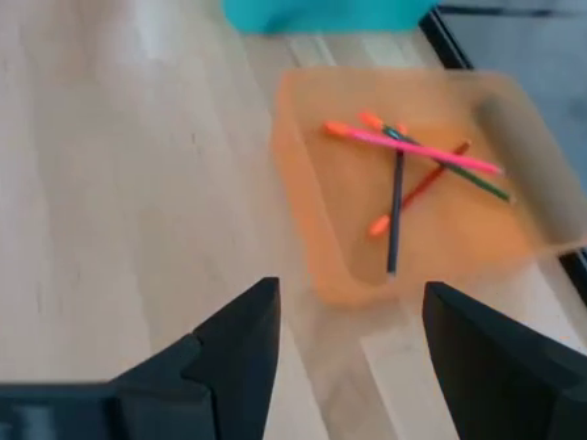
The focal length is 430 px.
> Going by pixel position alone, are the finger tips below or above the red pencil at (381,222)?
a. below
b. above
a. below
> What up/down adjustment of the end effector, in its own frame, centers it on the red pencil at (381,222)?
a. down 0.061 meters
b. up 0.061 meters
a. down 0.061 meters
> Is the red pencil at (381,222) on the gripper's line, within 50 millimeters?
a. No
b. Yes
a. No
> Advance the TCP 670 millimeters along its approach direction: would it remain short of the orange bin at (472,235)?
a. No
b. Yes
a. No
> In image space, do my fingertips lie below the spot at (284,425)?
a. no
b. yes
a. no
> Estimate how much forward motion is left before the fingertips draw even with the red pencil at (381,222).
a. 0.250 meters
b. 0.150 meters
a. 0.250 meters
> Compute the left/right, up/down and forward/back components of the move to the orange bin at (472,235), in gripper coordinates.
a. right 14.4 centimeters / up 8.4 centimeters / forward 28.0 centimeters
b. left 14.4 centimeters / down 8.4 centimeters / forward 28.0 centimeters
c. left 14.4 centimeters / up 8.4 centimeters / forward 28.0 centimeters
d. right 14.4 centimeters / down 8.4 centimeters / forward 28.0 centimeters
d. right 14.4 centimeters / down 8.4 centimeters / forward 28.0 centimeters
